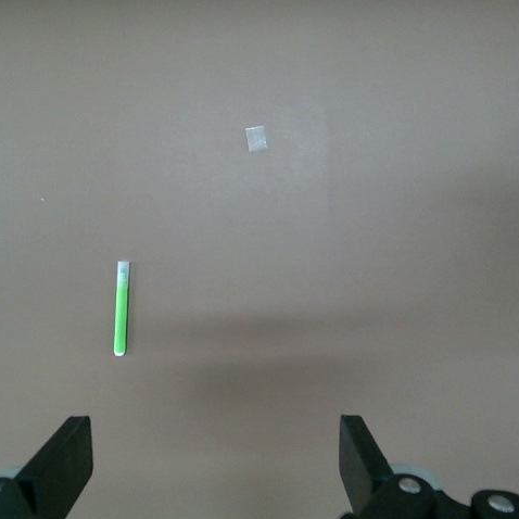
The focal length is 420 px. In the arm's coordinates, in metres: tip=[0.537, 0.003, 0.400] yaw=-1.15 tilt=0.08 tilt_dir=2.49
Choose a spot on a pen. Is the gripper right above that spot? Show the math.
Pen: at (122, 309)
Where the gripper would land: (258, 272)
Error right in the picture: about -0.188 m
Error up in the picture: about -0.048 m
Picture right, in the arm's axes = (cos(yaw), sin(yaw)) = (cos(-1.15), sin(-1.15)) = (0.408, -0.913)
Picture up, in the arm's axes = (-sin(yaw), cos(yaw)) = (0.913, 0.408)
Move = error right * picture right + error up * picture up = -0.188 * (0.408, -0.913) + (-0.048) * (0.913, 0.408) = (-0.121, 0.152) m
New position = tip + move = (0.537, 0.003) + (-0.121, 0.152) = (0.416, 0.155) m
Length of the move = sqrt((-0.121)^2 + 0.152^2) = 0.194 m
Lined up (within 0.02 m)? 0.194 >= 0.02, so no
